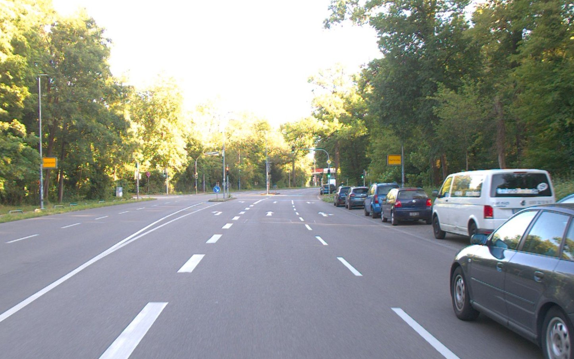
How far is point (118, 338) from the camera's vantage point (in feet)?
20.9

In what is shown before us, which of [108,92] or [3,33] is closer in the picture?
[3,33]

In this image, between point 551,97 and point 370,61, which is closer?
point 551,97

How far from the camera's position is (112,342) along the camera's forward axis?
6237 mm

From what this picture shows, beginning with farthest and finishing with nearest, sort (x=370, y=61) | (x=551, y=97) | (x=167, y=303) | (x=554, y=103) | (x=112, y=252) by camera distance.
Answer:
1. (x=370, y=61)
2. (x=554, y=103)
3. (x=551, y=97)
4. (x=112, y=252)
5. (x=167, y=303)

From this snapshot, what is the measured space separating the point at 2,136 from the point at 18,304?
119 feet

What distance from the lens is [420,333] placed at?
270 inches

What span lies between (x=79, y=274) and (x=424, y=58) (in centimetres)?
3217

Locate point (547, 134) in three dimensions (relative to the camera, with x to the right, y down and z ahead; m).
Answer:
(12.19, -2.02, 30.52)

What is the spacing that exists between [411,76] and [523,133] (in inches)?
325

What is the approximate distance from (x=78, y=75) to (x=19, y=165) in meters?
13.9

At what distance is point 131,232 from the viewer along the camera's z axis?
2075 cm

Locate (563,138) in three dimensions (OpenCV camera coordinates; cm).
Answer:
(1245, -178, 2943)

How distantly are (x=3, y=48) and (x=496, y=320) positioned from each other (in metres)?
36.0

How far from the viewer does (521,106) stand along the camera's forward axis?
29.1m

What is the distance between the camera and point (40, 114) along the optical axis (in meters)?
43.9

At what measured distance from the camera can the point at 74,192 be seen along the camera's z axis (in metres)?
61.4

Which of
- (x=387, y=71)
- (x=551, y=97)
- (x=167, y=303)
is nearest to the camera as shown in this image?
(x=167, y=303)

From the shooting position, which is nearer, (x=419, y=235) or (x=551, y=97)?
(x=419, y=235)

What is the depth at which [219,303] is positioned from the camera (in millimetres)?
8510

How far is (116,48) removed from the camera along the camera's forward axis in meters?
64.1

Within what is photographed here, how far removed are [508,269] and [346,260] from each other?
719cm

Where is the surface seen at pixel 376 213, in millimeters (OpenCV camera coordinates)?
(4401, 1597, 31693)
